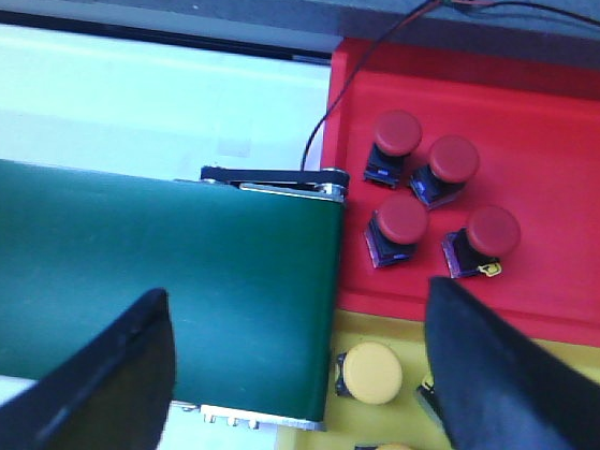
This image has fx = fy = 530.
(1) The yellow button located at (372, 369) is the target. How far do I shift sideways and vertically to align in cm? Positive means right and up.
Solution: [4.6, -15.9]
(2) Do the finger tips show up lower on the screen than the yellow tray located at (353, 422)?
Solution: no
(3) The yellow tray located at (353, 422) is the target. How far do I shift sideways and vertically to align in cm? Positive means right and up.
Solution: [4.0, -23.4]
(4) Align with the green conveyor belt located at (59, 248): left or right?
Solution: left
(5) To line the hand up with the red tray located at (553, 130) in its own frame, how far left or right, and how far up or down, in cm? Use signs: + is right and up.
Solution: [23.3, -5.8]
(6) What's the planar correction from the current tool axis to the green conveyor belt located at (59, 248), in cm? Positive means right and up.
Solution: [-16.7, -10.3]
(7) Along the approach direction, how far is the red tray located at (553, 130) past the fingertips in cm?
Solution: 37.8
